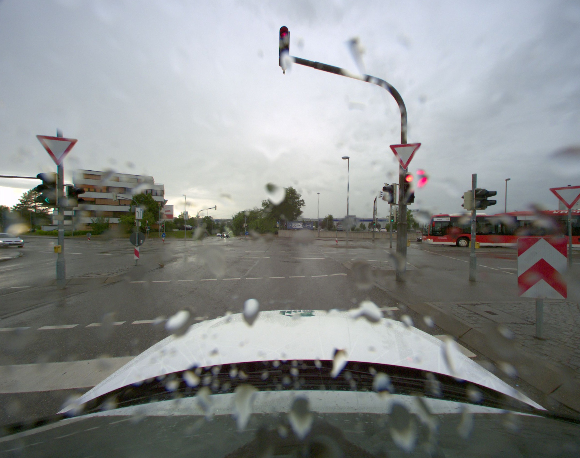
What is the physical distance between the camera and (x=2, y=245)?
20.8 m

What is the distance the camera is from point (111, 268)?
8.32m

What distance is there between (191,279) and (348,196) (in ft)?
52.4

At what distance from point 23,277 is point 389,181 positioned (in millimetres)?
12730

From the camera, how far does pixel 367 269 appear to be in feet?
24.5

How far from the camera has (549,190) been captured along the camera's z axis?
285 inches

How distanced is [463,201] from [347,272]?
429 cm

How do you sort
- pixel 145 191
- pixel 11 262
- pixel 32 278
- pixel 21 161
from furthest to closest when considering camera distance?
pixel 145 191
pixel 11 262
pixel 32 278
pixel 21 161

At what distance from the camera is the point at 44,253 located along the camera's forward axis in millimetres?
16034

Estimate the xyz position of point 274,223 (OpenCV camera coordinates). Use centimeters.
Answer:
(-482, -96, 5467)

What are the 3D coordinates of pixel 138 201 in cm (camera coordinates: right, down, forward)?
(-3906, -647, 5463)

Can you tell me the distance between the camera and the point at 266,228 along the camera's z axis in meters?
64.8

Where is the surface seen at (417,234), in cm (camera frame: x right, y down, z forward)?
(1819, 98, 3186)

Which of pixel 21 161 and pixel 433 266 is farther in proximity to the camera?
pixel 433 266

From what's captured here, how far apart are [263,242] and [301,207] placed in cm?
2668

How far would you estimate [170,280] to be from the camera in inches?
266

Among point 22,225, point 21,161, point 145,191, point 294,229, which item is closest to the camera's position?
point 21,161

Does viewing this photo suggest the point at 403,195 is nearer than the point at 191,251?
Yes

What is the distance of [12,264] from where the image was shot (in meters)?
11.0

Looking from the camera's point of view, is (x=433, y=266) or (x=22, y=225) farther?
(x=22, y=225)

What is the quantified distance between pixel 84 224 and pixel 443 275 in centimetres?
7416

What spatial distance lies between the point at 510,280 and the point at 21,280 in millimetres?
15930

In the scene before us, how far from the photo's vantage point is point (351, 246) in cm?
1847
